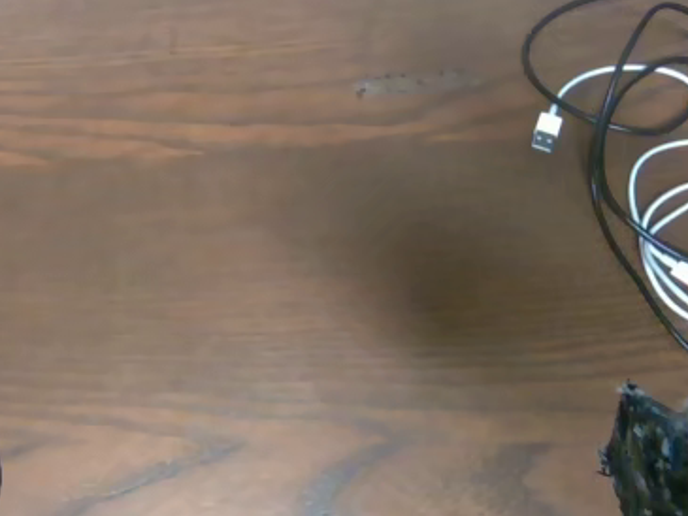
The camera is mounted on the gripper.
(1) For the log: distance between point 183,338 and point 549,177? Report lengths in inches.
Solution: Around 9.2 inches.
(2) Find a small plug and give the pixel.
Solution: 545,134
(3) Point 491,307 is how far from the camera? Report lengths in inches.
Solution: Around 13.7 inches.
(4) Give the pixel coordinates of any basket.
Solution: Not in frame.
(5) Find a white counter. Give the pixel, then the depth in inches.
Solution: White counter not visible.
